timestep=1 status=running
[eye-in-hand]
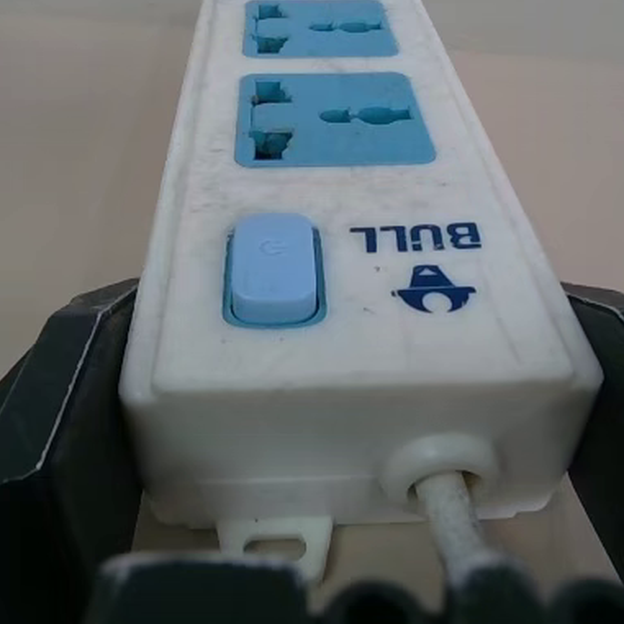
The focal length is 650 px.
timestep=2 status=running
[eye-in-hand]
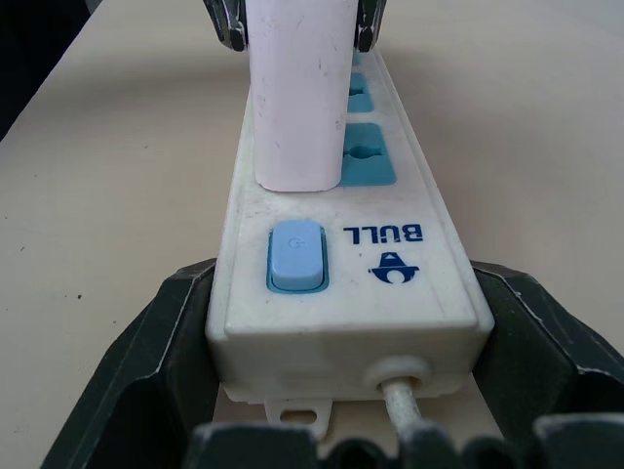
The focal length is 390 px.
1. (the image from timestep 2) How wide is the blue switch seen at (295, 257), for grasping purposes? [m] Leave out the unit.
0.012
